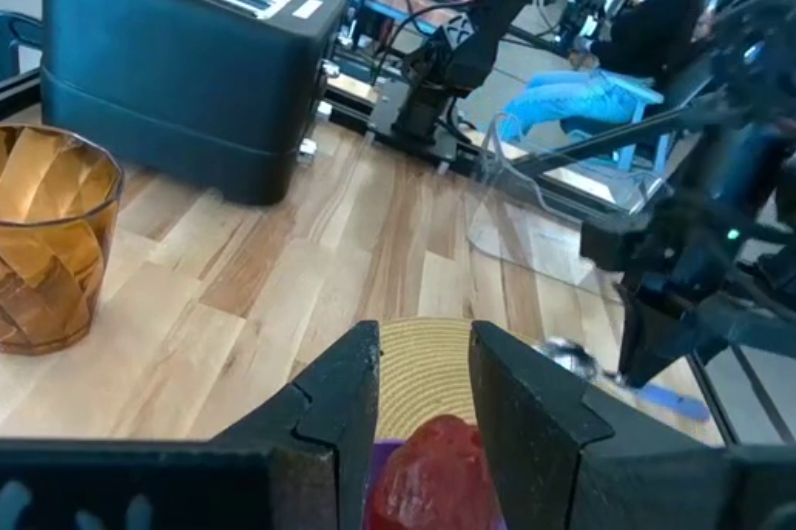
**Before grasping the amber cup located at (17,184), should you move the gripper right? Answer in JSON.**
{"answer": false}

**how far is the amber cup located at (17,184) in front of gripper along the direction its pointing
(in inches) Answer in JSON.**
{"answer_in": 7.6}

